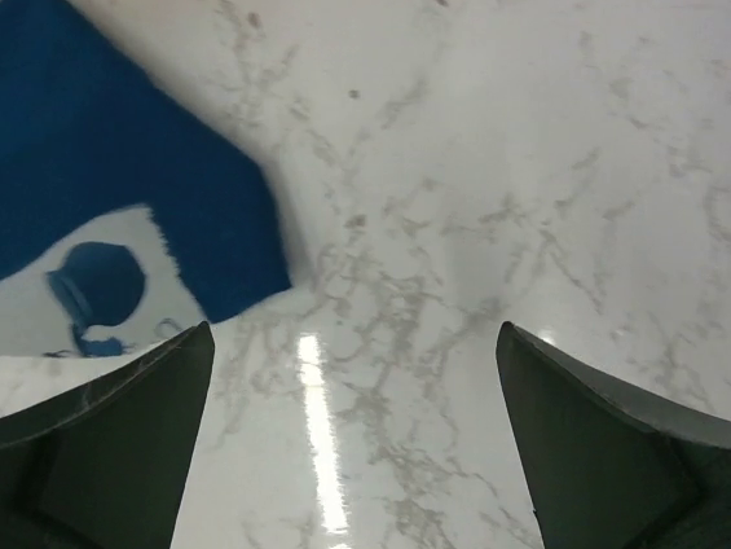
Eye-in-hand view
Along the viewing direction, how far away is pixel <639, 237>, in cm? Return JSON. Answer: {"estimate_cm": 27.8}
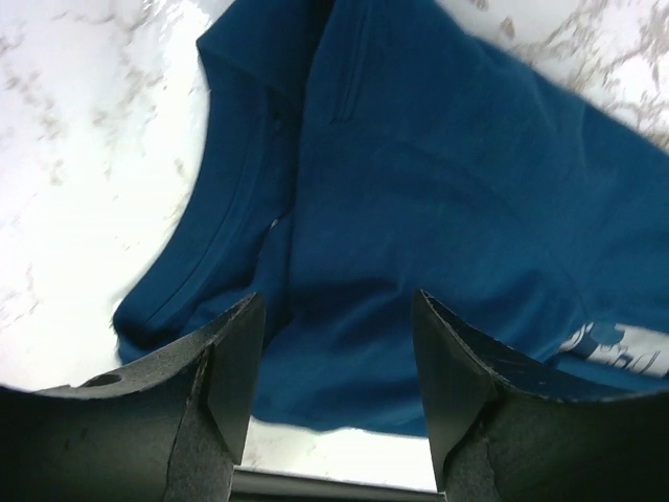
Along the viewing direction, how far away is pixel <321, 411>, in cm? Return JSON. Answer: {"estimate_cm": 23.6}
